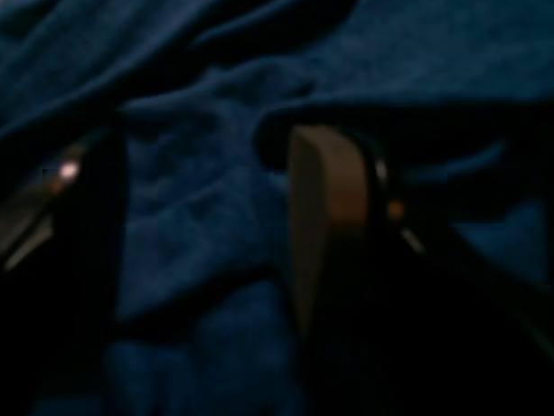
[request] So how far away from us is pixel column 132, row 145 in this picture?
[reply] Pixel column 132, row 145 sits about 7.1 in away.
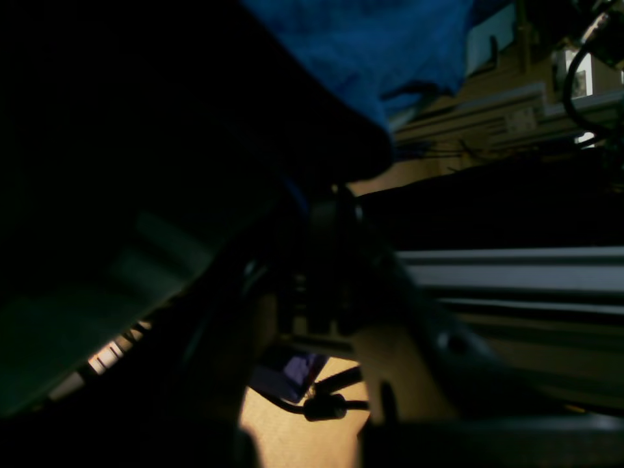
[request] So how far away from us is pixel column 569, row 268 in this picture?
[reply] Pixel column 569, row 268 sits about 7.3 in away.
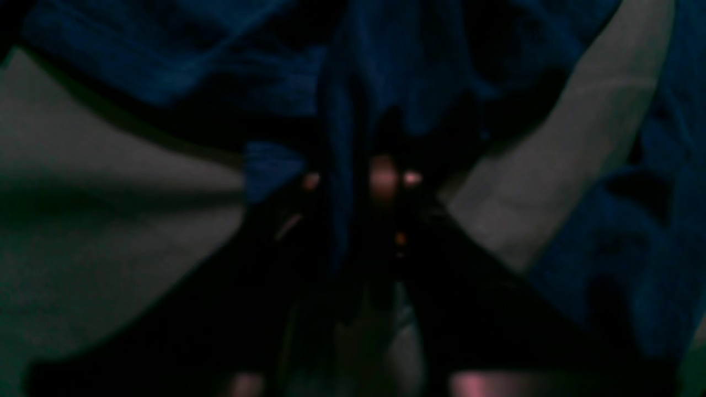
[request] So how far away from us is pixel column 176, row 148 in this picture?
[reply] Pixel column 176, row 148 sits about 4.1 in away.
